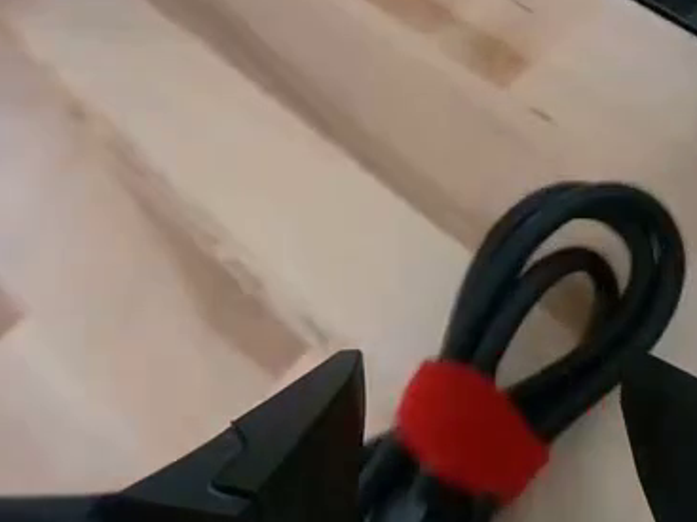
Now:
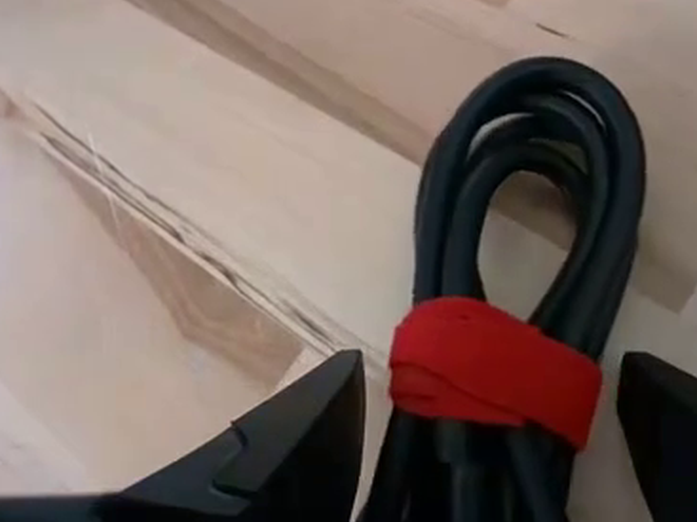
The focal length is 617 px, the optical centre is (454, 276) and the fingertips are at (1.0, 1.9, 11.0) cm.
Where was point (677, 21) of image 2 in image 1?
[644, 125]
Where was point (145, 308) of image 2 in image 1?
[178, 298]
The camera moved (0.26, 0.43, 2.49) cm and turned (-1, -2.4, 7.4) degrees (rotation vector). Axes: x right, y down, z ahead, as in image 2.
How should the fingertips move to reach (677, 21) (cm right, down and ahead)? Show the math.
In image 1: (644, 125)
Lens distortion: small
With the camera's turn undone = (644, 125) rotated by (1, 2.4, -7.4) degrees = (651, 86)
Disparity in y = 86 - 21 = 65 px
Pixels from centre = 86 - 276 = -190 px
Depth = (focal length * move down - pixels from centre * move ahead) / disparity = (617 * 0.43 - (-190) * 2.49) / 65 = (265.31 - (-473.1)) / 65 = 738.41 / 65 = 11.4 cm
Right of the camera = (x - centre x) * depth / focal length = (677 - 454) * 11.4 / 617 = 4.1 cm
Down from the camera = (y - centre y) * depth / focal length = (21 - 276) * 11.4 / 617 = -4.7 cm
Offset = (right, down, depth) - fingertips = (4.1, -4.7, 11.4) - (1.0, 1.9, 11.0) = (3.1, -6.6, 0.4) cm
Would the fingertips close on that exact spot? no
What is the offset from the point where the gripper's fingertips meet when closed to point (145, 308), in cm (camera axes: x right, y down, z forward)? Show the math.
In image 1: (178, 298)
Lens distortion: small
With the camera's turn undone = (178, 298) rotated by (1, 2.4, -7.4) degrees = (213, 320)
Disparity in x = 213 - 145 = 68 px
Pixels from centre = 213 - 454 = -241 px
Depth = (focal length * move right - pixels from centre * move ahead) / disparity = (617 * 0.26 - (-241) * 2.49) / 68 = (160.42 - (-600.09)) / 68 = 760.51 / 68 = 11.2 cm
Right of the camera = (x - centre x) * depth / focal length = (145 - 454) * 11.2 / 617 = -5.6 cm
Down from the camera = (y - centre y) * depth / focal length = (308 - 276) * 11.2 / 617 = 0.6 cm
Offset = (right, down, depth) - fingertips = (-5.6, 0.6, 11.2) - (1.0, 1.9, 11.0) = (-6.6, -1.3, 0.2) cm
Would the fingertips close on that exact spot? no
